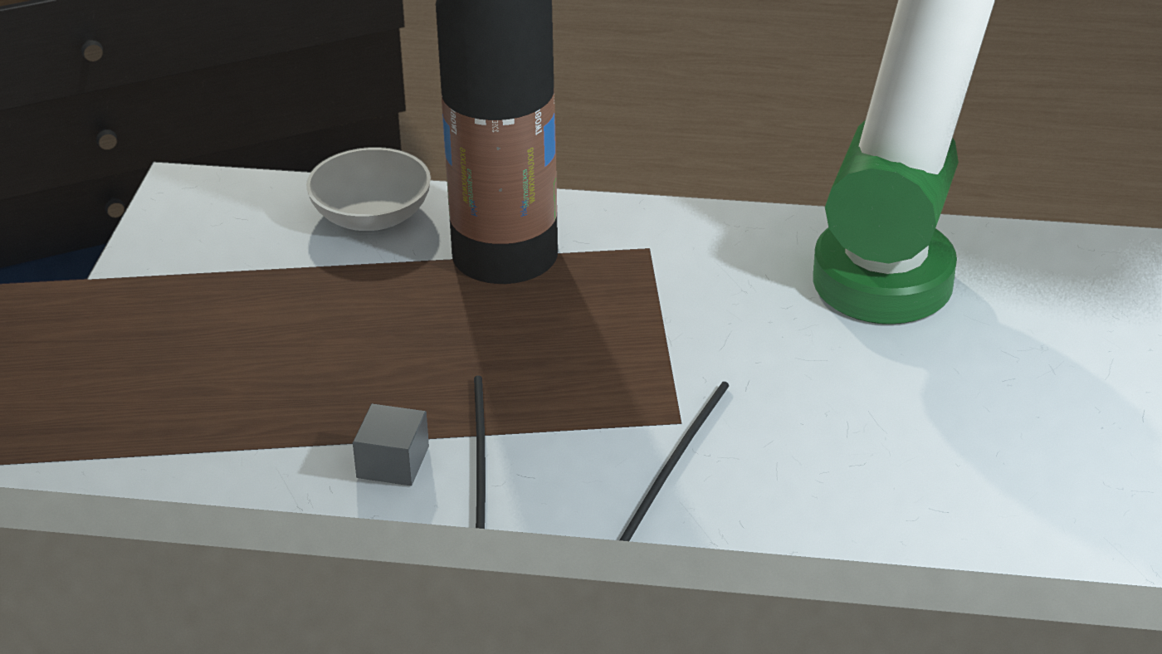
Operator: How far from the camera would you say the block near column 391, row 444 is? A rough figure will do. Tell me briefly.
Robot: It's roughly 1.4 m from the lens.
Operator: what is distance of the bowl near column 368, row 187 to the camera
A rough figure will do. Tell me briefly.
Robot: 1.7 m, roughly.
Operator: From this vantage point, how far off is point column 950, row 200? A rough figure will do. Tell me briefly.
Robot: Point column 950, row 200 sits about 3.2 m away.
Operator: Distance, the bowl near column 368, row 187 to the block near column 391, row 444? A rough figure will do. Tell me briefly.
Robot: Roughly 0.4 m in a straight line.
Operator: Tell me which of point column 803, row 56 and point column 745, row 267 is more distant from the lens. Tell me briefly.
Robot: Point column 803, row 56, by depth.
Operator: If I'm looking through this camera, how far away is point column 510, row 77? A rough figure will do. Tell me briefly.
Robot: About 1.5 m from the camera.
